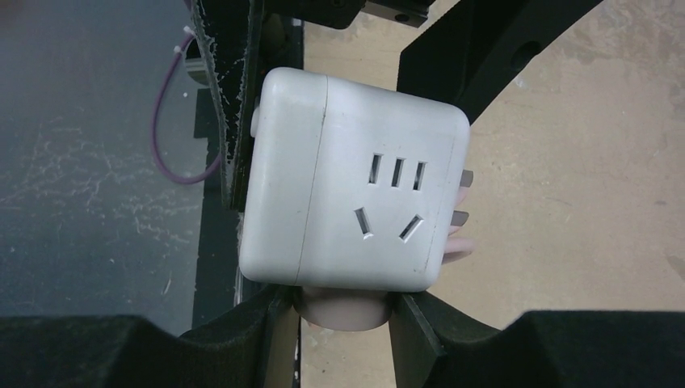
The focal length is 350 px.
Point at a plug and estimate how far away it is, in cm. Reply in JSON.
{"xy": [363, 145], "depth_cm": 9.1}
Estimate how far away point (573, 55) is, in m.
0.399
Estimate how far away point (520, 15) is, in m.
0.092
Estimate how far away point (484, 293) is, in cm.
34.6
